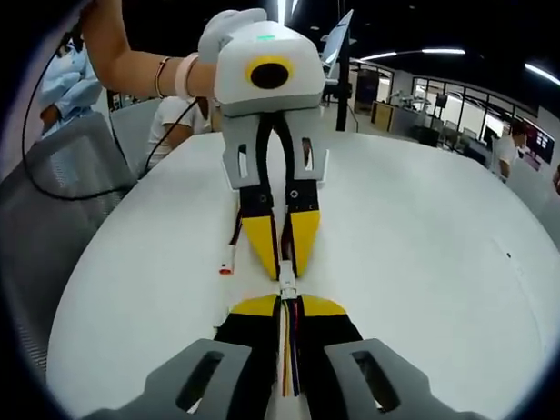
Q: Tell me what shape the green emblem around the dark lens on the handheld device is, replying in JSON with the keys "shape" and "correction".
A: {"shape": "oval", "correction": "The ring around the dark lens is yellow, not green."}
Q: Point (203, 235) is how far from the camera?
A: The distance from the camera to point (203, 235) comes out to 0.179 m.
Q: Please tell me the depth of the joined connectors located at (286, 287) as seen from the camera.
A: The camera is separated from the joined connectors located at (286, 287) by 0.124 m.
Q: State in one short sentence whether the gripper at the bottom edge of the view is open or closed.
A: It is nearly closed, with its fingertips close together around the wires.
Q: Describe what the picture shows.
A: In an office-like room, a person holds a white handheld gripper over a white table, facing the camera's own gripper, with small wires and connectors between them.
